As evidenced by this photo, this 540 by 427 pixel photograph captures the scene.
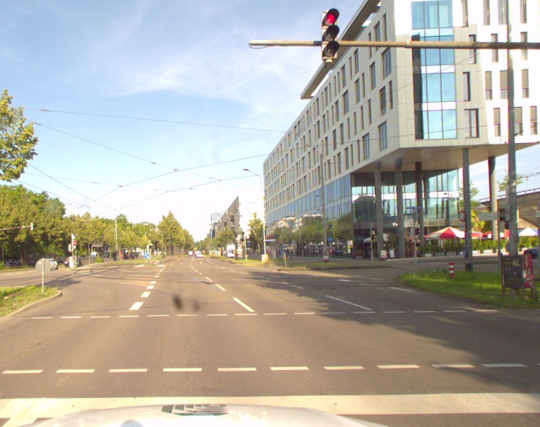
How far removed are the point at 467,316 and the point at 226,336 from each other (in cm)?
562

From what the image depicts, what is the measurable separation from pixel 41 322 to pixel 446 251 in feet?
151

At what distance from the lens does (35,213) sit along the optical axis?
60.9 metres

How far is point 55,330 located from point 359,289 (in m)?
10.6

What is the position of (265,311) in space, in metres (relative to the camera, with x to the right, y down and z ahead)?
(-0.16, 2.40, 9.87)

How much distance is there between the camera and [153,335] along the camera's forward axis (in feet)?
22.7

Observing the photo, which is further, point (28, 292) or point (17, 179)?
point (28, 292)

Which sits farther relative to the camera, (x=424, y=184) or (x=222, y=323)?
(x=424, y=184)

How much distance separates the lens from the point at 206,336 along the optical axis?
6.89 m

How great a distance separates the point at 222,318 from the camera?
8.79 meters

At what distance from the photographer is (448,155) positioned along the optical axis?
156ft

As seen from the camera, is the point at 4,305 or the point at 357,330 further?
the point at 4,305

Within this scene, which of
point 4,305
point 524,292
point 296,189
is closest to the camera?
point 4,305

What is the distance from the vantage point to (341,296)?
13.0m

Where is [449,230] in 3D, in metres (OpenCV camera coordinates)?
(19.16, 2.09, 49.14)

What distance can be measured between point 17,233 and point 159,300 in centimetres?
5269

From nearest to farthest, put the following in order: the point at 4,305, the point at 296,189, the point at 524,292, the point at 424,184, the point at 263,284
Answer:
1. the point at 4,305
2. the point at 524,292
3. the point at 263,284
4. the point at 424,184
5. the point at 296,189

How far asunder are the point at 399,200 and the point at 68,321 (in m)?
41.7

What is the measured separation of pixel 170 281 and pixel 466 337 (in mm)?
14694

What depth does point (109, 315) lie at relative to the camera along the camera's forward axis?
892 centimetres

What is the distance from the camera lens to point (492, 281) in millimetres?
16227

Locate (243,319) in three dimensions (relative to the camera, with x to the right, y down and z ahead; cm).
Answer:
(-62, 230, 866)

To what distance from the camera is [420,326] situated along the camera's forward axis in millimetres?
8342
